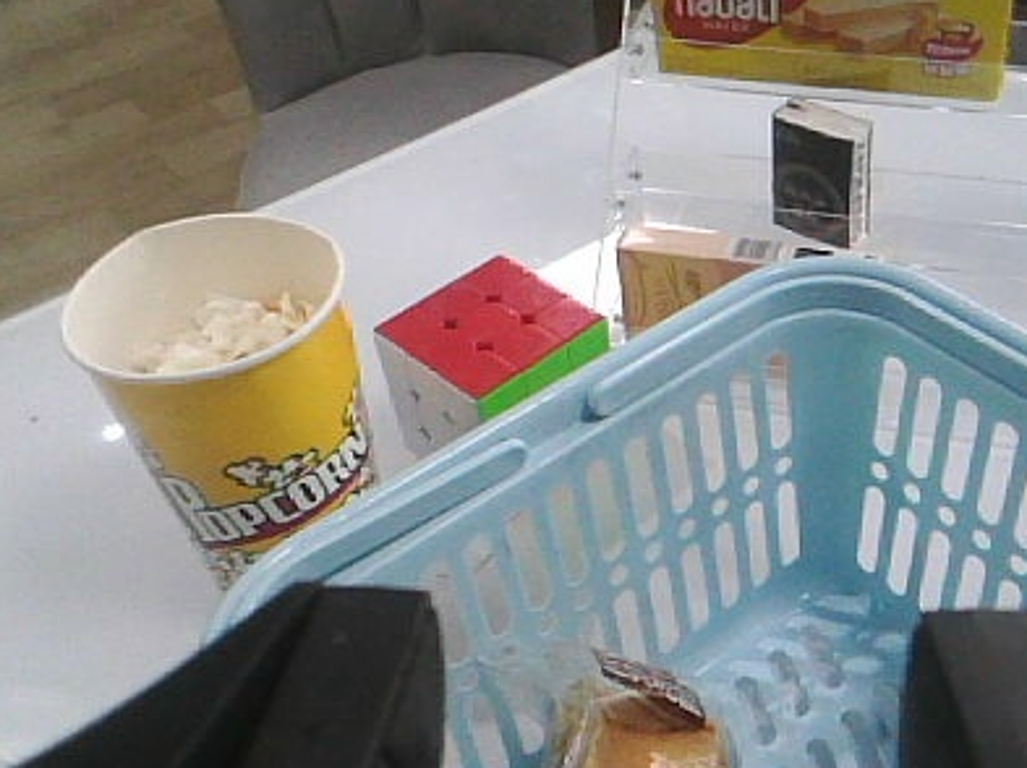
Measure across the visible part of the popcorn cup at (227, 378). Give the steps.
Actual size ≈ 10.7 cm
Edge pixels: (133, 440), (341, 305)
Size in pixels = √((341 - 133)² + (440 - 305)²) = 248 px
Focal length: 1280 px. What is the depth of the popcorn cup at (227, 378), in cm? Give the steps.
Distance = focal length × actual size / size in pixels = 1280 × 10.7 / 248 = 55.2 cm
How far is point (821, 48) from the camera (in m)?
0.706
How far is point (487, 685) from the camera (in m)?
0.512
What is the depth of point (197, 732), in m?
0.085
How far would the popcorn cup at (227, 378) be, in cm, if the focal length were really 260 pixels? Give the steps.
Distance = focal length × actual size / size in pixels = 260 × 10.7 / 248 = 11.2 cm
